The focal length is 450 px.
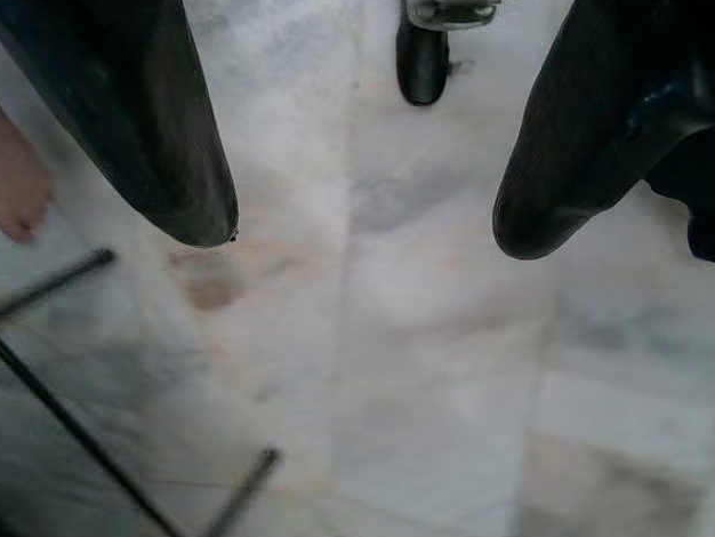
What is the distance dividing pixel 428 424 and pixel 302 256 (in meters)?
0.351

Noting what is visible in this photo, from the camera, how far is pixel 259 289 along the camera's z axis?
27.93 inches

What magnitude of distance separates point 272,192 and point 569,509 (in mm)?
738

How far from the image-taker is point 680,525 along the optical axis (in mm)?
787

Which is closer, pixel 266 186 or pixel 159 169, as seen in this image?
pixel 159 169

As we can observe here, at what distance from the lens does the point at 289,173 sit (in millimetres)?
649

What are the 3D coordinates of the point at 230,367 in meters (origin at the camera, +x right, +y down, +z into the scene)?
(-0.214, 0.166, 0.765)

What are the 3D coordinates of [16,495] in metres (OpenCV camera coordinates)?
(-0.627, 0.417, 0.829)

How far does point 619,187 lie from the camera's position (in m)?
0.071

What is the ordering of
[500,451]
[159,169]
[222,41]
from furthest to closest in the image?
[500,451], [222,41], [159,169]

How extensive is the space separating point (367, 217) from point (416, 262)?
99 millimetres

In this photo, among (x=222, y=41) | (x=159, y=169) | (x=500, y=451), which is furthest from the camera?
(x=500, y=451)

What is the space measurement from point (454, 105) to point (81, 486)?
2.976ft

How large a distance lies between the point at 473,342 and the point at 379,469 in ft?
0.917

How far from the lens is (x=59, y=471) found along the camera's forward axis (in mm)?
819

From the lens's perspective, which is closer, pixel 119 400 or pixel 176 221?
pixel 176 221

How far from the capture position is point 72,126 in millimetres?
61

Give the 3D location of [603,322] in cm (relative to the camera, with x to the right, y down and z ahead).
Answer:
(37.8, 8.3, 69.4)

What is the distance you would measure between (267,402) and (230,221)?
2.365 ft

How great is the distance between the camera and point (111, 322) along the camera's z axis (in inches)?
30.53

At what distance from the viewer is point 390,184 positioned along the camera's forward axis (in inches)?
25.33

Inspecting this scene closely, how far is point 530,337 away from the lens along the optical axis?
0.702m

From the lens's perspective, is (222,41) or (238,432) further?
(238,432)
